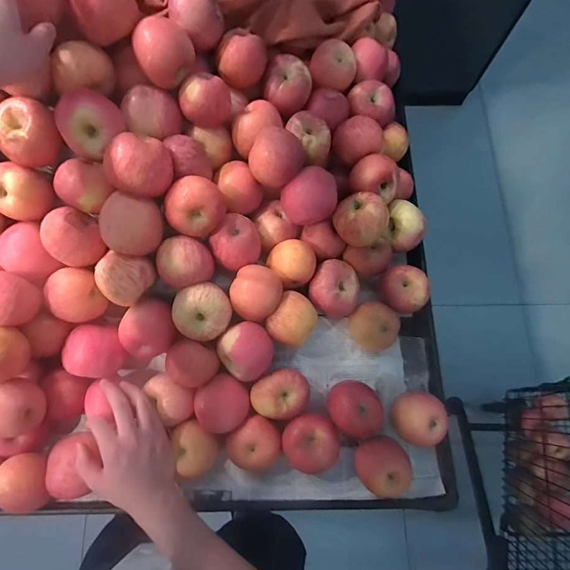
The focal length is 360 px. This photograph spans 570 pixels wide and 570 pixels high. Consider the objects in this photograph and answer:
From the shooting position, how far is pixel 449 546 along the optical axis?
101.2cm

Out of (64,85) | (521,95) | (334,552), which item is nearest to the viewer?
(64,85)

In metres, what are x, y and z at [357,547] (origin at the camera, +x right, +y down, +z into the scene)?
(0.277, 1.006, 1.321)

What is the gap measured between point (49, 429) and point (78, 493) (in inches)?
4.58

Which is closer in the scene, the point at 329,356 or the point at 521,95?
the point at 329,356

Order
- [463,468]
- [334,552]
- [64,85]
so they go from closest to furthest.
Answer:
[64,85], [463,468], [334,552]

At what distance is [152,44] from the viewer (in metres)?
0.439

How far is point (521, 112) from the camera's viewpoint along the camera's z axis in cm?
184.4

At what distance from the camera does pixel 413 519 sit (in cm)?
115.3

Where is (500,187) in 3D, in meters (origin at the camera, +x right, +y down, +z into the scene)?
(0.990, -0.444, 1.720)

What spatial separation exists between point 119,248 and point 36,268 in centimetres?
11.5

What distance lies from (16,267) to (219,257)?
10.08 inches

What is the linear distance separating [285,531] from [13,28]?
37.25 inches

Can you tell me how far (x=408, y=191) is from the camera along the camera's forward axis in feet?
2.010

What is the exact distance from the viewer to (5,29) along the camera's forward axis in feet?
1.117

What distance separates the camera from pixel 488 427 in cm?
122.9

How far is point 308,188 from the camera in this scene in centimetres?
47.9

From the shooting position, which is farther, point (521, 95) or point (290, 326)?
point (521, 95)

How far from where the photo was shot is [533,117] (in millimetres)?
1821

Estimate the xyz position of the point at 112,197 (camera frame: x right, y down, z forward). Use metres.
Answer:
(-0.215, -0.107, 0.439)

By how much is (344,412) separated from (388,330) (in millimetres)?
134

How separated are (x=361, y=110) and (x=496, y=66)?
1.837 metres
